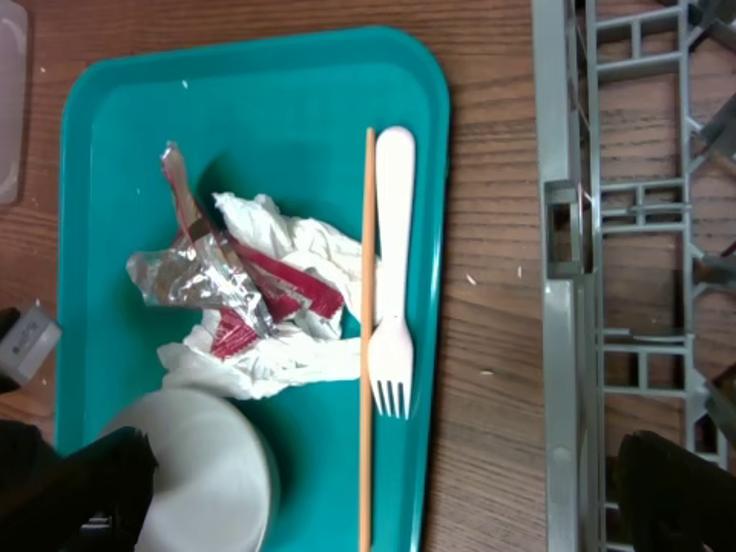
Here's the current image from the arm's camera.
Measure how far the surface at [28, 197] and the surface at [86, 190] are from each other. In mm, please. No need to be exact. 79 millimetres.
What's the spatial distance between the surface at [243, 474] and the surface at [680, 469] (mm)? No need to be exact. 266 millimetres.
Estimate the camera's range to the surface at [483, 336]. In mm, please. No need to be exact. 258 millimetres.
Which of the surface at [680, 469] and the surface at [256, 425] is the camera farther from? The surface at [256, 425].
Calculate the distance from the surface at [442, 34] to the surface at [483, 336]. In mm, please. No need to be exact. 161 millimetres.
